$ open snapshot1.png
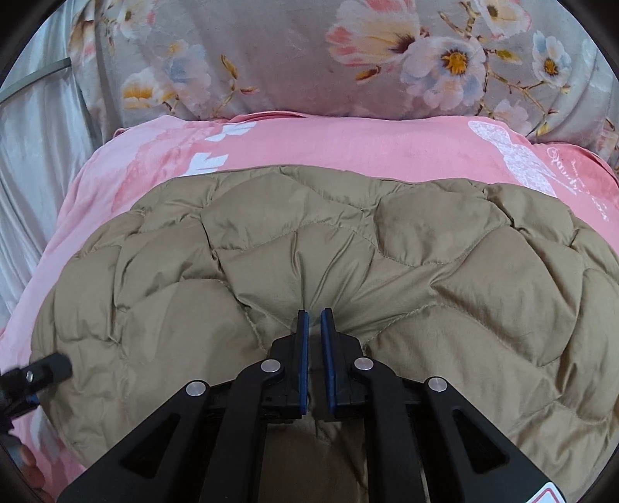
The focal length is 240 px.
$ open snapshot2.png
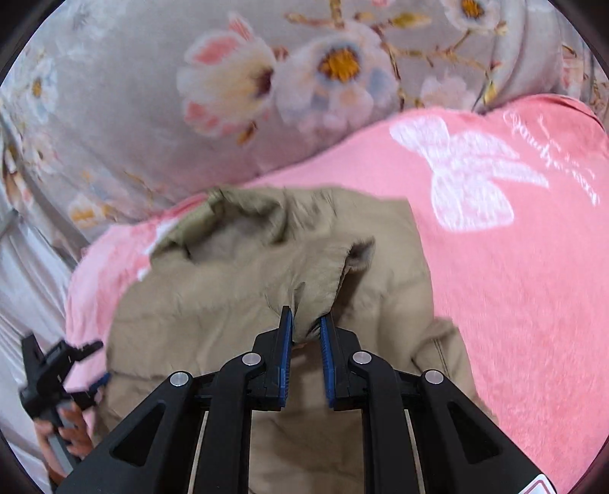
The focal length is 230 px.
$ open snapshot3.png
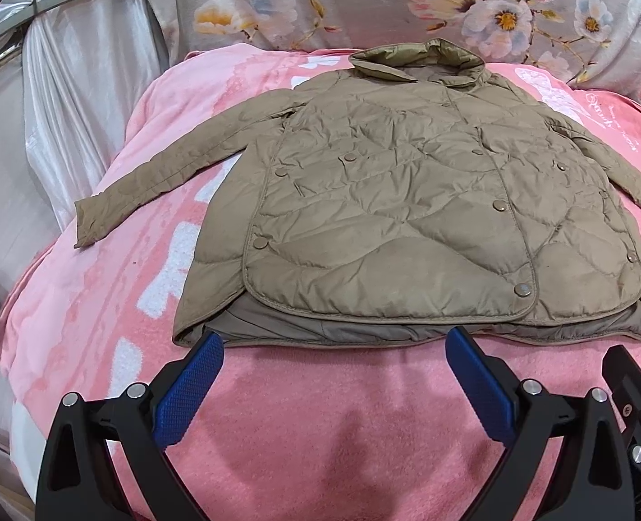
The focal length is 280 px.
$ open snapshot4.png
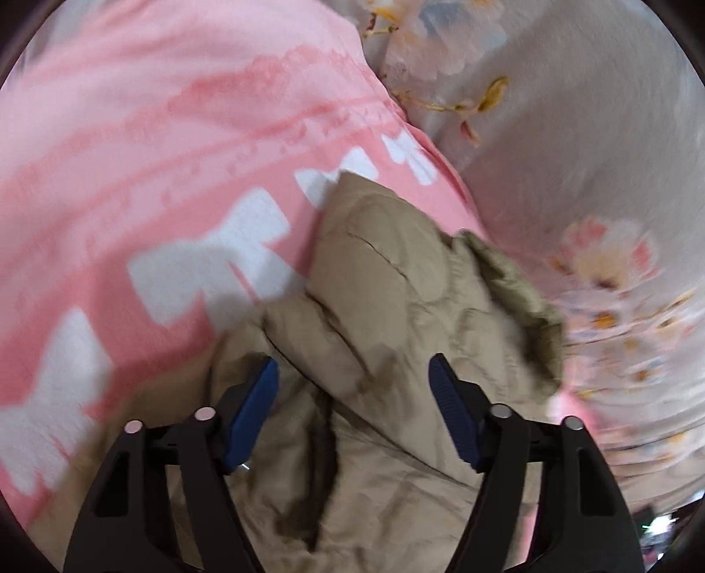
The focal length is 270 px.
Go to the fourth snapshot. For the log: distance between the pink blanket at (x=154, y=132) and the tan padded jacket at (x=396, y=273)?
21.8 cm
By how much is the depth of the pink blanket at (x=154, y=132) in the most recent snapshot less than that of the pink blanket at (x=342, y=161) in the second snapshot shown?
22.4 cm
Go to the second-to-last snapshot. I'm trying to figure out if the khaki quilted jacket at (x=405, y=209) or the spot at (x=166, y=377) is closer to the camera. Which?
the spot at (x=166, y=377)
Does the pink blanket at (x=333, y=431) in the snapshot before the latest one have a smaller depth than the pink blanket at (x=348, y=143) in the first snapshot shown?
yep
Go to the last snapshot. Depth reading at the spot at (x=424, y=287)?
18.2 cm
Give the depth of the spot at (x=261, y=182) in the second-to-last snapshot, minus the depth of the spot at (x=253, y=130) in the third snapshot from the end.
-7.9 cm
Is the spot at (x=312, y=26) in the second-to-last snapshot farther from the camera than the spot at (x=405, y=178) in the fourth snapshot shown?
yep
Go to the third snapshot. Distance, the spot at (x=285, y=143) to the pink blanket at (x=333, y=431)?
30.5 cm
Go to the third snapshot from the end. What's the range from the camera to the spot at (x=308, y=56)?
26.2 cm
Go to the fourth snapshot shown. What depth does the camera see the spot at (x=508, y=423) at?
6.4 cm
